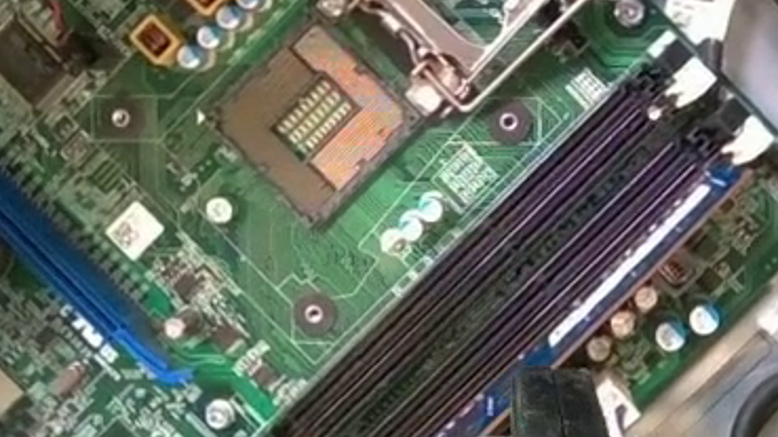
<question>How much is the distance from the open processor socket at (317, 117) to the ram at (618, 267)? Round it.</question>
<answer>Roughly 0.09 meters.</answer>
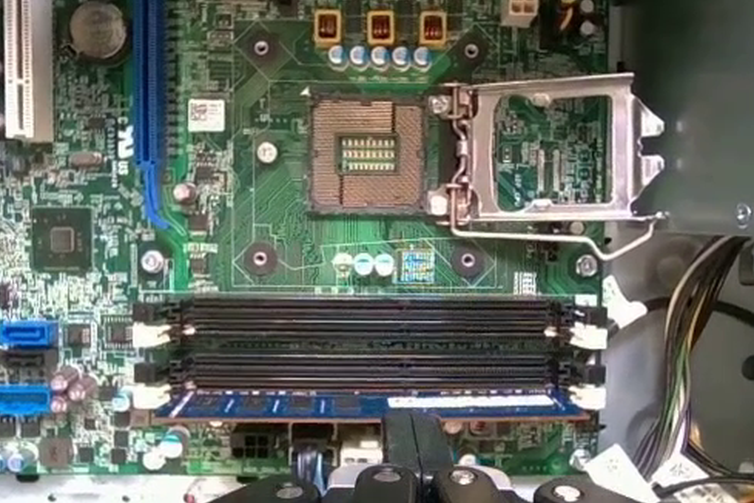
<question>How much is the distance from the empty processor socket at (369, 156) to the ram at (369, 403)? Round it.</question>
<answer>Roughly 0.09 meters.</answer>
